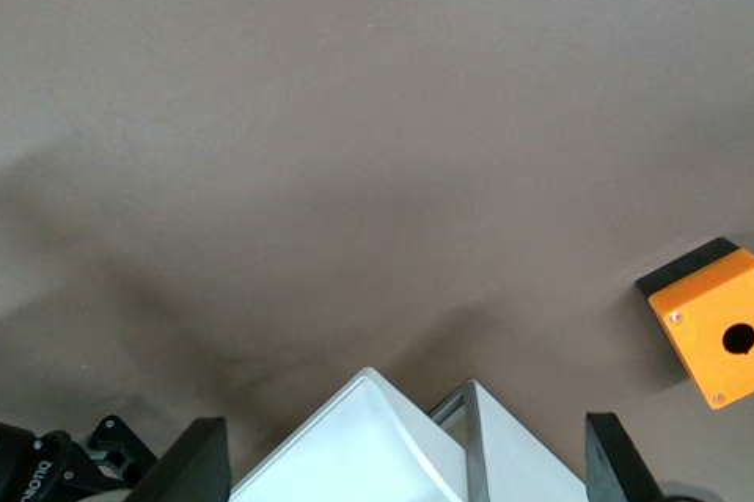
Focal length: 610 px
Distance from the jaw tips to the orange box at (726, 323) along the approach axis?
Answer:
0.210 m
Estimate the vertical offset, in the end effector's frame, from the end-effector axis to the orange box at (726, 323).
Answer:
down by 0.040 m
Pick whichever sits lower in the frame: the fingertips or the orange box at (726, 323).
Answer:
the fingertips
